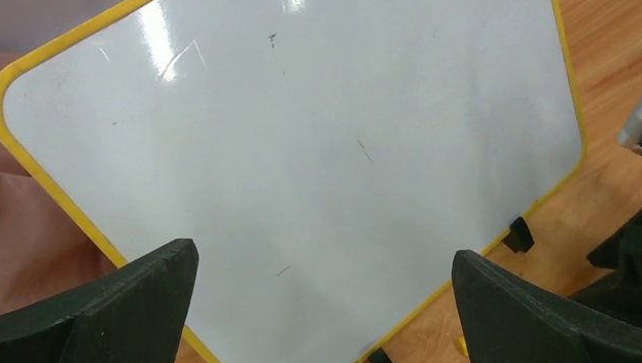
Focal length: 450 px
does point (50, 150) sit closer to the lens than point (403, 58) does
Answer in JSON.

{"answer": true}

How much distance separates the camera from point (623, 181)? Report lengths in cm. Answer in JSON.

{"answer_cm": 40.6}

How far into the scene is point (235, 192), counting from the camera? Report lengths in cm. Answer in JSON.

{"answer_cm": 25.2}

